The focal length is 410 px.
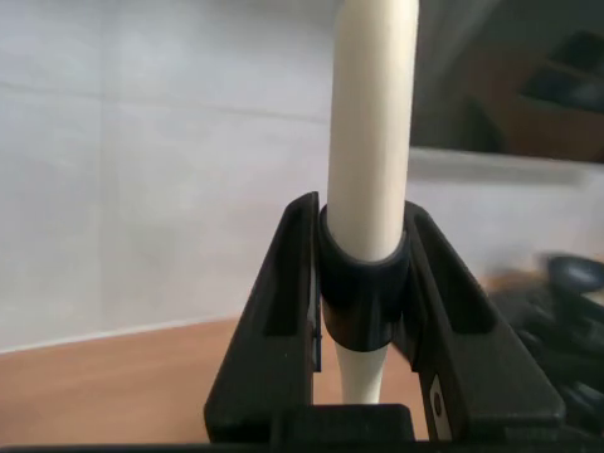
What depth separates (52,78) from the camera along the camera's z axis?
0.53 m

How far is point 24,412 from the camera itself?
563 mm

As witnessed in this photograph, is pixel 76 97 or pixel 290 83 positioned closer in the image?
pixel 76 97

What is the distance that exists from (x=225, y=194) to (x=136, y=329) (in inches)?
11.67

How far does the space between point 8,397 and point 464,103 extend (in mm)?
788

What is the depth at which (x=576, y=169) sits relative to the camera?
1.08 m

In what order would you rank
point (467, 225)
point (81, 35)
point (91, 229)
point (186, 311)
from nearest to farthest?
point (81, 35), point (91, 229), point (186, 311), point (467, 225)

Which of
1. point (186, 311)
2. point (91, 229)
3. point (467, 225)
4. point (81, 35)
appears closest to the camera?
point (81, 35)

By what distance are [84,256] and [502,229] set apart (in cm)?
101.8

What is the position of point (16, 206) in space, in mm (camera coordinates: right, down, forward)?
(-390, -27, 584)

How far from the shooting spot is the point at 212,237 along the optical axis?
2.471ft

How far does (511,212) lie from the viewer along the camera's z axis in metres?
1.09

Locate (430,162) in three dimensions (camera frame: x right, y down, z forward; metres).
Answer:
(0.288, -0.142, 0.898)

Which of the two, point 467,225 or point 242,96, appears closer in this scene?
point 242,96

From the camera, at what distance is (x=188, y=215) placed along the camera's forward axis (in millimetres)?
709

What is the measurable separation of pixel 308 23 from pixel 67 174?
0.43 m

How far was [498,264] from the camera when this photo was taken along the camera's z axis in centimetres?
121.9

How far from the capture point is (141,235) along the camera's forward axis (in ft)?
2.26

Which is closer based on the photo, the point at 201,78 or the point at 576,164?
the point at 201,78

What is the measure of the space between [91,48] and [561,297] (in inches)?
41.74

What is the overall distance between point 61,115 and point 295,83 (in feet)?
1.13

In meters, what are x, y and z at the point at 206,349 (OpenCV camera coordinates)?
(-0.168, 0.219, 0.742)

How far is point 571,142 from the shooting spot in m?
0.89
